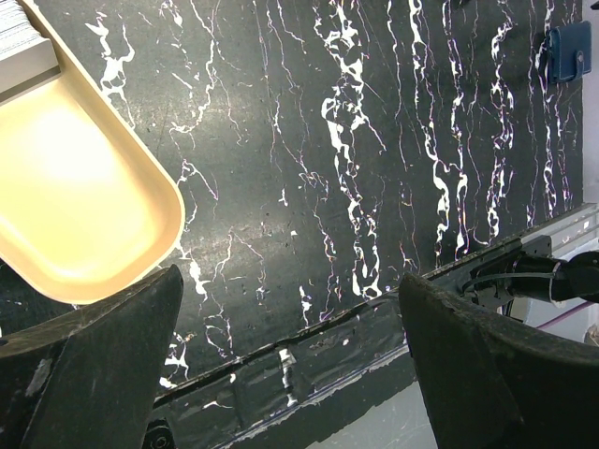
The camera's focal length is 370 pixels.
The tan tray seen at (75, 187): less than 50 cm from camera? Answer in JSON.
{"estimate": true}
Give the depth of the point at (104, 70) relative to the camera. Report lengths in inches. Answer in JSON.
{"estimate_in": 10.0}
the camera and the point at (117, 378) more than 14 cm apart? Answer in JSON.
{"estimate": false}
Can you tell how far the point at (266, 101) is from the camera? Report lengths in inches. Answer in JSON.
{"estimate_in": 12.5}
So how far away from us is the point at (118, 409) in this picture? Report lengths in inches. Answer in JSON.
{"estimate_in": 3.8}
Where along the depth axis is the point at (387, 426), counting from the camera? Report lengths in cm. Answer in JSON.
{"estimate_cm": 43.8}
